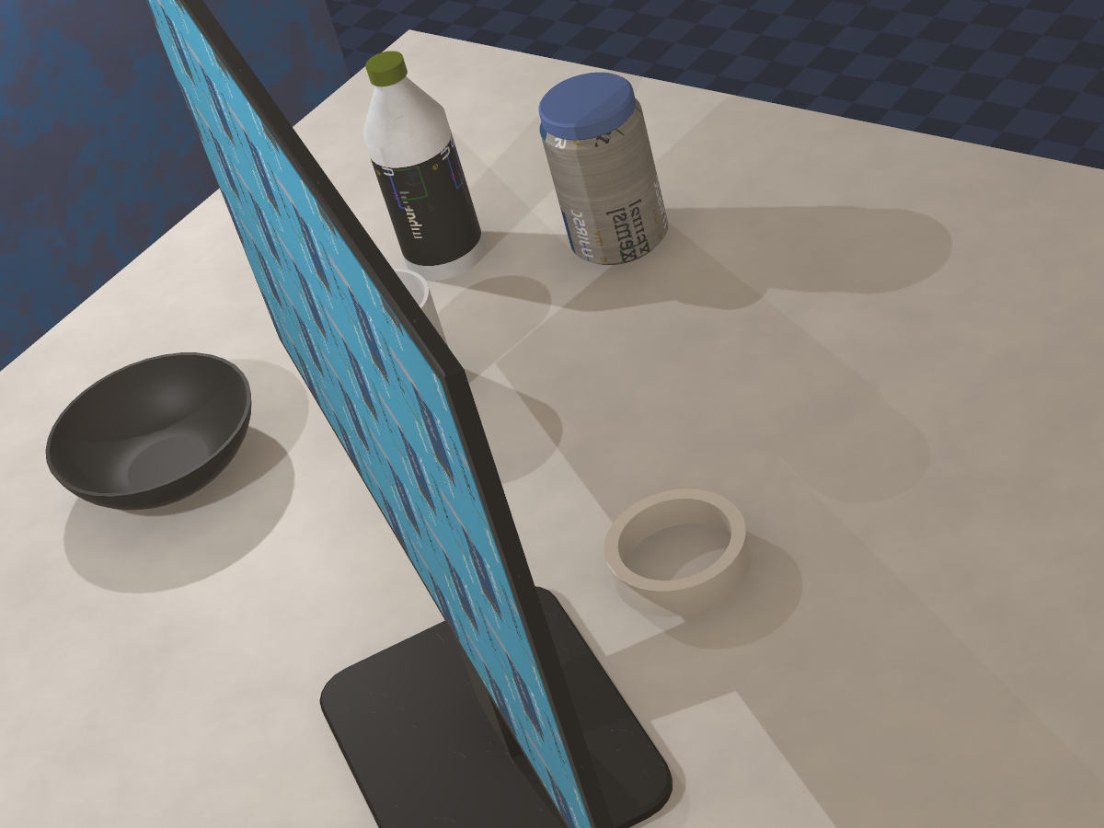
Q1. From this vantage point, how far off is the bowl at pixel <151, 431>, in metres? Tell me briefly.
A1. About 1.61 meters from the camera.

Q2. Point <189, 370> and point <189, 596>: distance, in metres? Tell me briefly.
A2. That's roughly 0.22 meters.

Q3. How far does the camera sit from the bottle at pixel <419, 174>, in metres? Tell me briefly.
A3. About 1.62 meters from the camera.

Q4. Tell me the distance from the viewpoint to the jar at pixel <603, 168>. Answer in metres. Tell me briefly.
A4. 1.58 meters.

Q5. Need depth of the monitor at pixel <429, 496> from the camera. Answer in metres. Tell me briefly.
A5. 0.98 meters or so.

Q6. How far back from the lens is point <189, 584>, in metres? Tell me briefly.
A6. Approximately 1.47 meters.

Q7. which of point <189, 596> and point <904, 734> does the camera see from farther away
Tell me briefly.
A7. Point <189, 596>.

